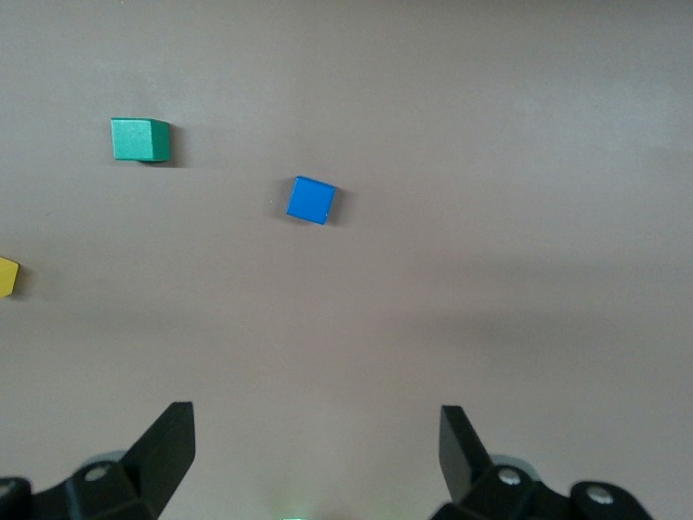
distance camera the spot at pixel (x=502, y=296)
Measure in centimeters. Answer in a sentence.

Relative to the camera, the spot at pixel (x=502, y=296) sits at a depth of 60.0 centimeters.

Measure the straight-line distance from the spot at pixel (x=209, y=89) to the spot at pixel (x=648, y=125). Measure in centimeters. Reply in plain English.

Straight-line distance, the spot at pixel (x=209, y=89) to the spot at pixel (x=648, y=125): 57.7 centimeters.

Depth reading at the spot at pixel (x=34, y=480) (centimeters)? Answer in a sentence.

Seen from the camera, the spot at pixel (x=34, y=480) lies at a depth of 66.5 centimeters.

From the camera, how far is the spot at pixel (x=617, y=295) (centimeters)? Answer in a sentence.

Looking through the camera, the spot at pixel (x=617, y=295) is about 60.1 centimeters away.

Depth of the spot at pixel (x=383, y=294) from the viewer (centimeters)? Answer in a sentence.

The spot at pixel (x=383, y=294) sits 59.8 centimeters from the camera.

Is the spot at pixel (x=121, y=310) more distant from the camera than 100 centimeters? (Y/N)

N

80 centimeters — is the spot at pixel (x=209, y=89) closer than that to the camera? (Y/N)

Y

